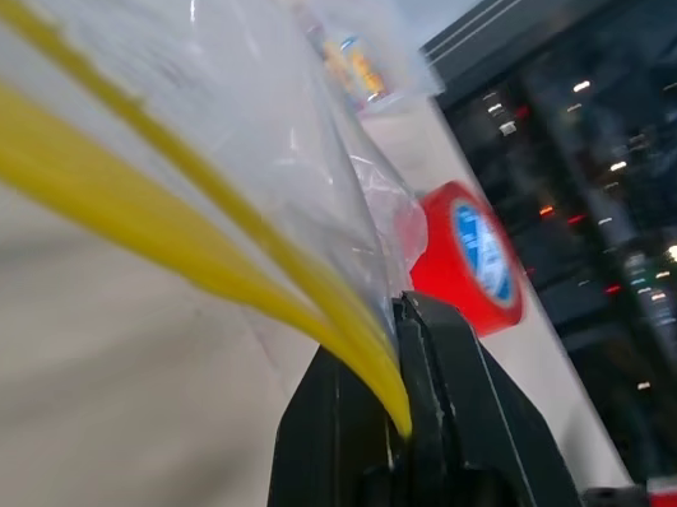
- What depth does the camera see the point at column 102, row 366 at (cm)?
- Around 14.9 centimetres.
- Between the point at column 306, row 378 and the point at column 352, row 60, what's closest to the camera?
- The point at column 306, row 378.
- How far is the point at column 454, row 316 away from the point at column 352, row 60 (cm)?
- Around 34.4 centimetres.
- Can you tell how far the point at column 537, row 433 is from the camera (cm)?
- Around 6.4 centimetres.
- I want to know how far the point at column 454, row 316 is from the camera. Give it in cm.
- Around 8.0 centimetres.
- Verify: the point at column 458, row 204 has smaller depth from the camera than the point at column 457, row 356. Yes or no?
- No.
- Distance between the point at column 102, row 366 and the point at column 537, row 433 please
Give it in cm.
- Around 12.9 centimetres.
